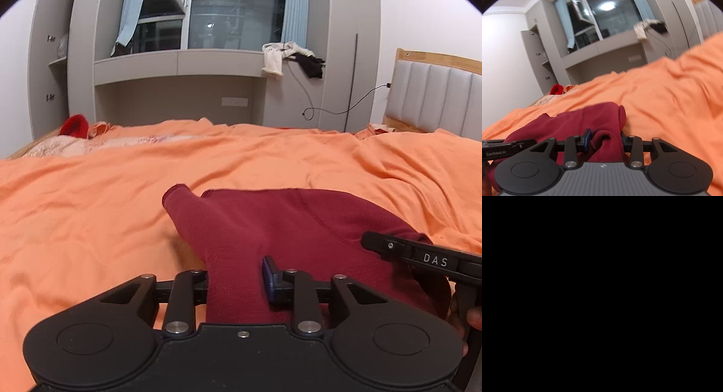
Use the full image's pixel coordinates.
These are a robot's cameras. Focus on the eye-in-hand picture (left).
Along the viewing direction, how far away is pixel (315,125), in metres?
approx. 1.770 metres
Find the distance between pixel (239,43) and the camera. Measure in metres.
approx. 2.033 metres
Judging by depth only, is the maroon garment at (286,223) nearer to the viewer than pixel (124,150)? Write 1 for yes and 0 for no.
1
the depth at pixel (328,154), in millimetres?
approx. 540 millimetres
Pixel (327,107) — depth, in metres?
approx. 1.705 metres
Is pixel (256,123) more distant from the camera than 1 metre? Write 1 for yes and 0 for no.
1
